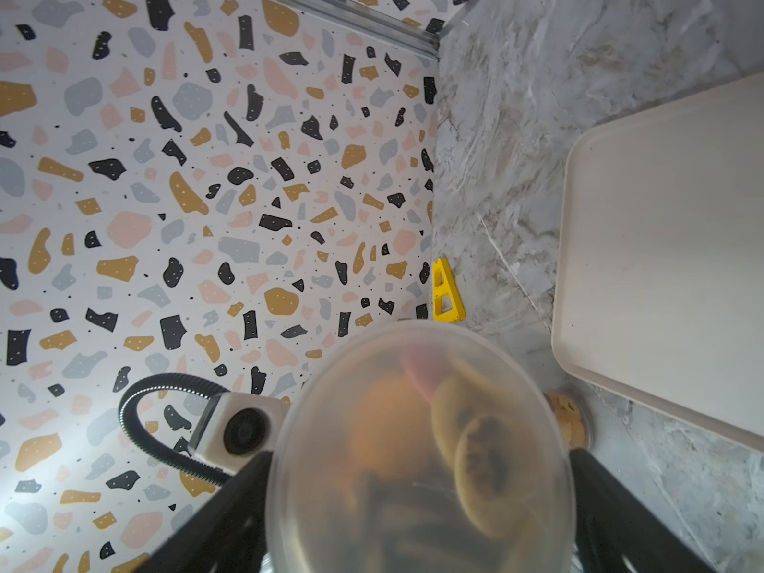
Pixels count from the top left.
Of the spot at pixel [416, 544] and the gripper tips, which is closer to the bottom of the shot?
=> The spot at pixel [416, 544].
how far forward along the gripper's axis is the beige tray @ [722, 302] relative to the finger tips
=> 0.177 metres.
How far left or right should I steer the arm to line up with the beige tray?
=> Right 0.252 metres.
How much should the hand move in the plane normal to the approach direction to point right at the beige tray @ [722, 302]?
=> Right 0.252 metres / down 0.048 metres.
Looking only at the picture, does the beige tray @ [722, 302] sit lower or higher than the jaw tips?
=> Higher.
